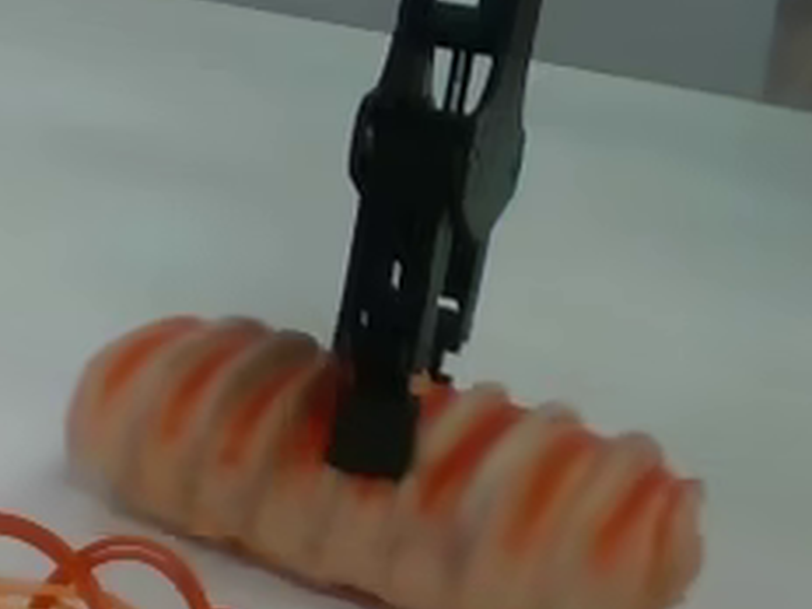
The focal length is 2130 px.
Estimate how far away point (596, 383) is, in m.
0.564
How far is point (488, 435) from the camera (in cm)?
43.0
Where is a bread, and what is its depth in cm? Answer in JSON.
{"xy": [544, 530], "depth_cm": 41.8}
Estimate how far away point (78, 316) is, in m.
0.570
